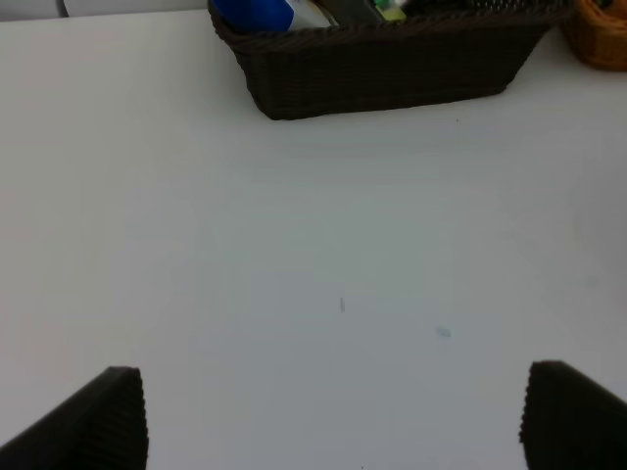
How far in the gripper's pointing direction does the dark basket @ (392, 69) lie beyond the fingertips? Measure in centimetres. I'd say 42 cm.
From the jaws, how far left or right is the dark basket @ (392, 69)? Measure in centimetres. 6 cm right, roughly.
